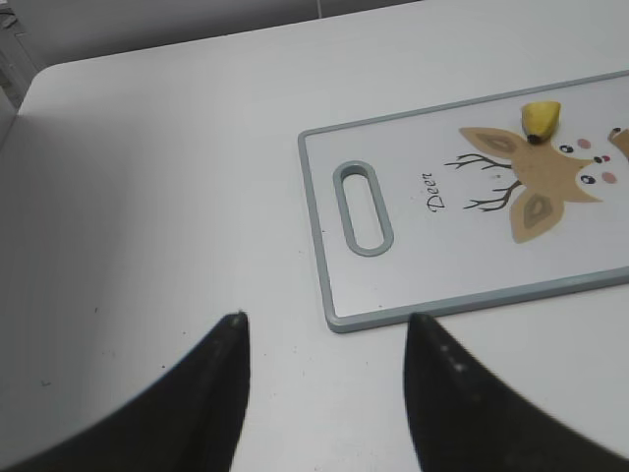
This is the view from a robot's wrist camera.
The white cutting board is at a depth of 15.9 in.
